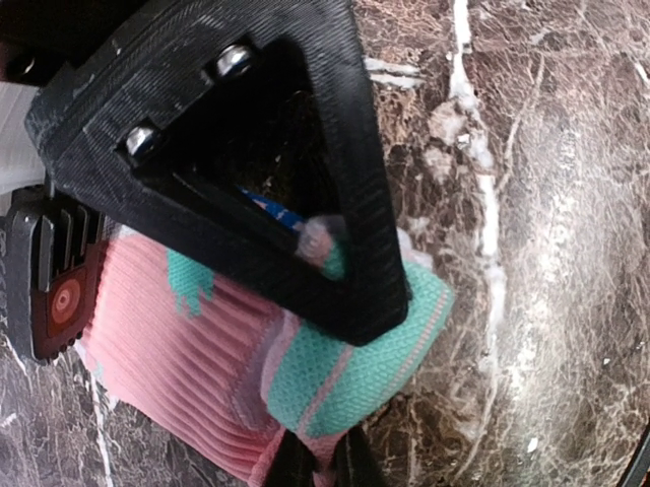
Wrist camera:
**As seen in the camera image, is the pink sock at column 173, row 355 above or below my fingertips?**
Above

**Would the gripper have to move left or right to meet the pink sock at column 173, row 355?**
Left

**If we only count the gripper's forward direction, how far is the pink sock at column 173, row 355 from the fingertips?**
1.8 cm

